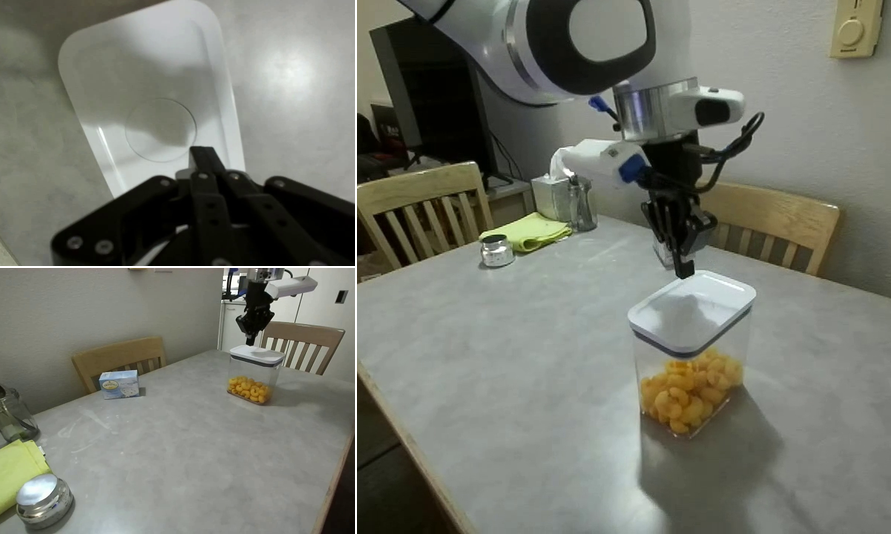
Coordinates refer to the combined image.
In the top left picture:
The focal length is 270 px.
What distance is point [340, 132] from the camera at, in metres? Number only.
0.372

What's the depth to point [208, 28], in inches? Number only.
6.1

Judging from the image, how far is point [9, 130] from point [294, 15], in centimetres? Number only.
39.6

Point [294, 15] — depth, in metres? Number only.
0.307

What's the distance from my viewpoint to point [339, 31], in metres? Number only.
0.314

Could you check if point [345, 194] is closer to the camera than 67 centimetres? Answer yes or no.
yes

